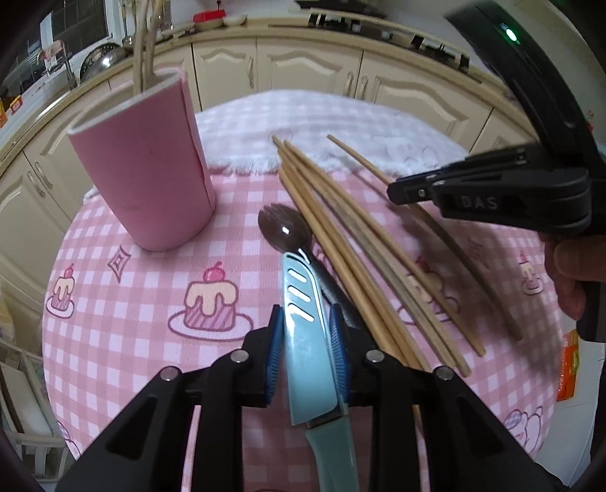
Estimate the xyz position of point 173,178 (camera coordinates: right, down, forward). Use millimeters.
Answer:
(-77, -44, 115)

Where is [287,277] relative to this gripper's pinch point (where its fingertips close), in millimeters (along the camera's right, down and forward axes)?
(-10, -21, 6)

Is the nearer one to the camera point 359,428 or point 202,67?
point 359,428

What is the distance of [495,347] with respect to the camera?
0.409ft

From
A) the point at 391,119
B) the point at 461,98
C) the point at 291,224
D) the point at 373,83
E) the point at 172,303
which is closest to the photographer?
the point at 172,303

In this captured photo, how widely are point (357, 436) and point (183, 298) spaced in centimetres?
13.5

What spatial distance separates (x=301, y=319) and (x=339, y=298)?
29mm

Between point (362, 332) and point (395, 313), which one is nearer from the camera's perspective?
point (362, 332)

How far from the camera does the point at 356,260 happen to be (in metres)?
0.148

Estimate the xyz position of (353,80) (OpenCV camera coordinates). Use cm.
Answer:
(15.1, -53.8, 56.9)

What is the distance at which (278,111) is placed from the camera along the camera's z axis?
26.0 cm

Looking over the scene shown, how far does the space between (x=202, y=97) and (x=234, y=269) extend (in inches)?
47.90

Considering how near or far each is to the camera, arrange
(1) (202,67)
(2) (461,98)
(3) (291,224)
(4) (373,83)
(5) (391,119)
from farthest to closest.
(1) (202,67) > (4) (373,83) > (2) (461,98) > (5) (391,119) > (3) (291,224)

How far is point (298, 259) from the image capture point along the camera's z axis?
0.144 metres

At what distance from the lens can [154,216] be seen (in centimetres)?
12.3

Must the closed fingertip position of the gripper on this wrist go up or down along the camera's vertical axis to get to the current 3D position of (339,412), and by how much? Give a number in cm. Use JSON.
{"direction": "down", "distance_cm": 4.2}

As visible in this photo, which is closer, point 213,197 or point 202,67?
point 213,197

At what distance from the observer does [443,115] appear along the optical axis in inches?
19.80

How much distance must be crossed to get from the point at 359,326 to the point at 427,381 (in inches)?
2.44

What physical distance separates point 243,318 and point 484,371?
0.174 metres

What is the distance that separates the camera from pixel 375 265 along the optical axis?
15.4cm

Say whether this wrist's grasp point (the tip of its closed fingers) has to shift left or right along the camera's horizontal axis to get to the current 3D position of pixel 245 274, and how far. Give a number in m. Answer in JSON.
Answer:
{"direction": "left", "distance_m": 0.038}

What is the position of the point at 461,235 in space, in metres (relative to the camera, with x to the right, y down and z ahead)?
(0.142, -0.017, 0.178)

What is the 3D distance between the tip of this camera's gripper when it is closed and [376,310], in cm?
4.4

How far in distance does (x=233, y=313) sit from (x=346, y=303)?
0.068 meters

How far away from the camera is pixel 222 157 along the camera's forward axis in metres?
0.202

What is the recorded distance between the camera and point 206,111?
0.264 m
